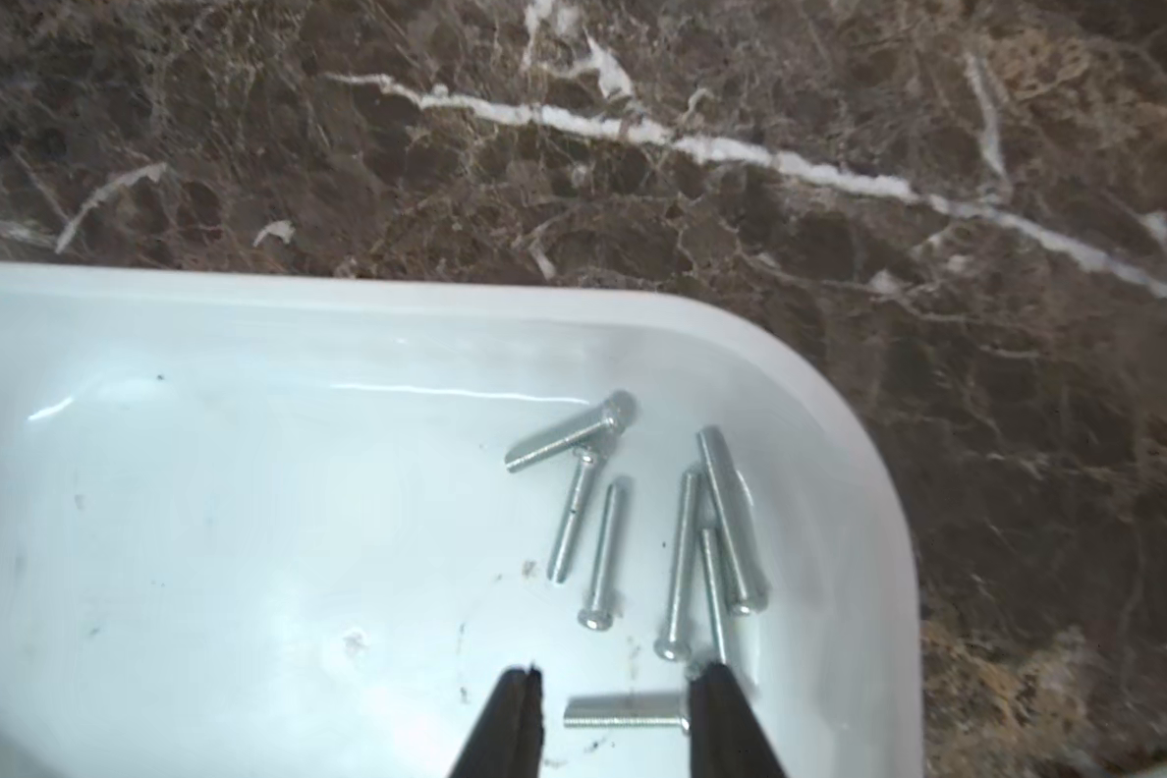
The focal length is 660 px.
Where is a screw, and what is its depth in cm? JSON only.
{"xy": [603, 420], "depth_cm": 17.8}
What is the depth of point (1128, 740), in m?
0.161
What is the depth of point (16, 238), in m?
0.205
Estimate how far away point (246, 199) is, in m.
0.199
